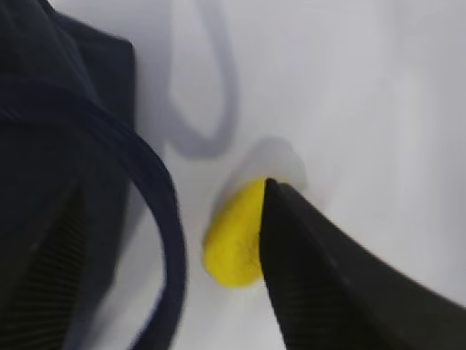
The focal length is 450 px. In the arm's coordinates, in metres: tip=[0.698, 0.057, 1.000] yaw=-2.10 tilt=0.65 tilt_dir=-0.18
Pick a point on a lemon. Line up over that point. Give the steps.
Lemon: pixel (232, 239)
Going straight down, the gripper lands at: (232, 205)
Gap right in the image ≈ 0.000 m
Gap up in the image ≈ -0.020 m
Image right, in the arm's axes = (cos(yaw), sin(yaw)) = (cos(-2.10), sin(-2.10)) = (-0.505, -0.863)
Image up, in the arm's axes = (-sin(yaw), cos(yaw)) = (0.863, -0.505)
Move = gap right × image right + gap up × image up = 0.000 × (-0.505, -0.863) + (-0.020) × (0.863, -0.505) = (-0.017, 0.010) m
Target = tip + move = (0.698, 0.057) + (-0.017, 0.010) = (0.681, 0.067) m
Distance to move = √((-0.017)² + 0.010²) = 0.01972 m
Lined up before the move (within 0.02 m)? 0.01972 < 0.02, so yes
